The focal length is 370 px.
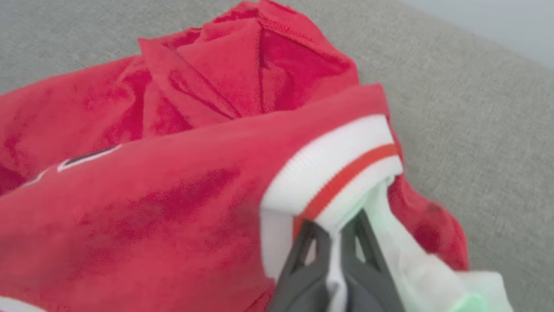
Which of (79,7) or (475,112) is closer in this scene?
(475,112)

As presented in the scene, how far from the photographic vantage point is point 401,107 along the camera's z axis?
237 millimetres

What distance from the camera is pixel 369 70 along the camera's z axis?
254 millimetres

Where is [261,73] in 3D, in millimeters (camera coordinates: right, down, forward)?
(-9, -48, 221)

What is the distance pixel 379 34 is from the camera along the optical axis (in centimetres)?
27.4

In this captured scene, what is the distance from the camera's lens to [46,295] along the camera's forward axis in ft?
0.469

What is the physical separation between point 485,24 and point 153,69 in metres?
0.357

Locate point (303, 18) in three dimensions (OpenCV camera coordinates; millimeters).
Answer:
(17, -86, 233)

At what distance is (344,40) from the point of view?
10.63 inches

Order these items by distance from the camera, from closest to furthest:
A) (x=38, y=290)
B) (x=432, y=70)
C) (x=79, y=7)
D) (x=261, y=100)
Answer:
(x=38, y=290) → (x=261, y=100) → (x=432, y=70) → (x=79, y=7)

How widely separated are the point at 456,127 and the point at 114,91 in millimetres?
209

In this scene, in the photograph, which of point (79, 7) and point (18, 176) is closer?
point (18, 176)

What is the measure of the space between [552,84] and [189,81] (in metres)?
0.247

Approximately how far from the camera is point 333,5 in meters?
0.291

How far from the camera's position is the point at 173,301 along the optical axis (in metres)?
0.135

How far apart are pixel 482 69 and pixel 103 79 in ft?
0.822

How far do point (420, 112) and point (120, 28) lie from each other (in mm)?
226

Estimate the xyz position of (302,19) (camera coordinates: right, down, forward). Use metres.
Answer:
(0.016, -0.085, 0.231)

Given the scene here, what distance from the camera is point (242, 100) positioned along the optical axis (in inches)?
8.12

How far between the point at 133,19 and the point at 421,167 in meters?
0.235

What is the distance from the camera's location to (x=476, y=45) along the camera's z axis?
0.876 feet

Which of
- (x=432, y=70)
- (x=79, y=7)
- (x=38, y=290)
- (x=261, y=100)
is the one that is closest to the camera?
(x=38, y=290)

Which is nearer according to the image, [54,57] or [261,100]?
[261,100]
